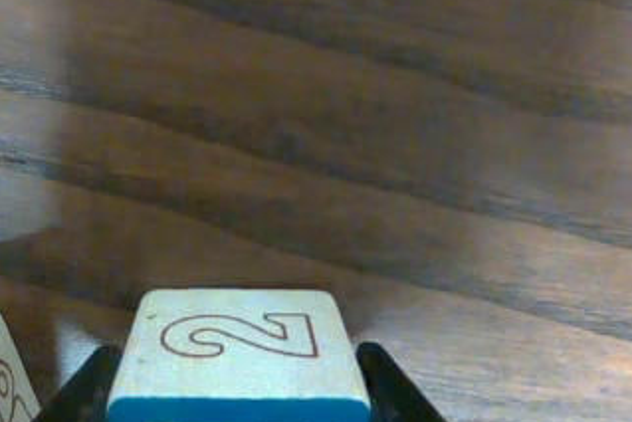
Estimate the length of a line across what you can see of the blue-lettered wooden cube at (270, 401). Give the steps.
Physical size ~ 2.9 cm
Edges: (109, 401), (367, 401)
Apparent size = 367 - 109 = 258 px
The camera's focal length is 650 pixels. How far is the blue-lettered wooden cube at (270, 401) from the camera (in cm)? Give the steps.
Depth = focal length * physical size / apparent size = 650 * 2.9 / 258 = 7.3 cm
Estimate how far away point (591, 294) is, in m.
0.105
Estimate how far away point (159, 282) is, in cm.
10.0
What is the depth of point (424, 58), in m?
0.095
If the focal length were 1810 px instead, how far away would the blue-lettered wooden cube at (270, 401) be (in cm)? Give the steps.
Depth = focal length * physical size / apparent size = 1810 * 2.9 / 258 = 20.3 cm
